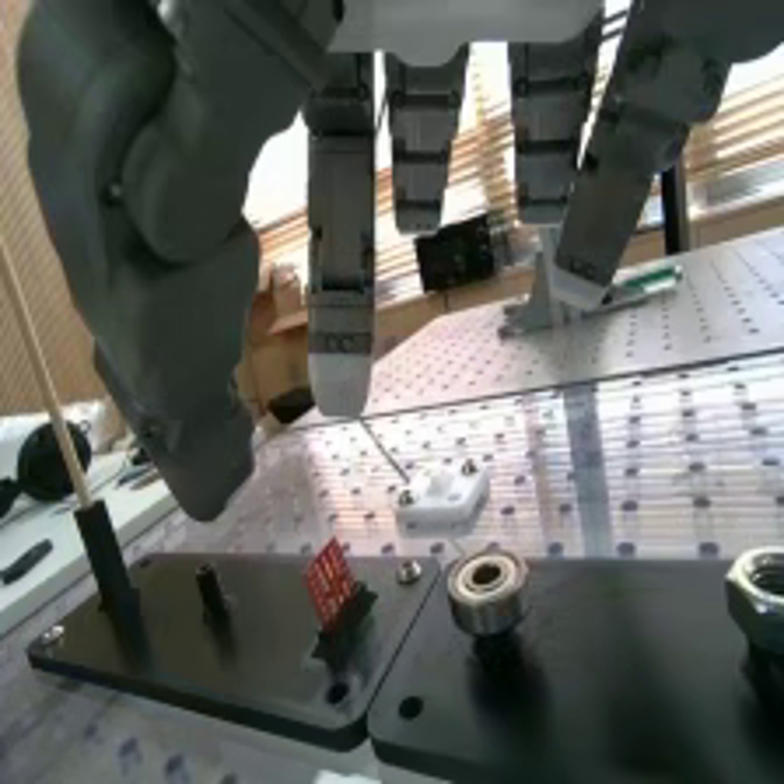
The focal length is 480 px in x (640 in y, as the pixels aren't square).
I'm about to grab the bearing. How wide is it?
Answer:
about 0.8 inches
How far is the black holder from me, looking through this camera?
Answer:
about 6.6 inches
Which one's nearer, the black peg or the bearing?
Answer:
the bearing
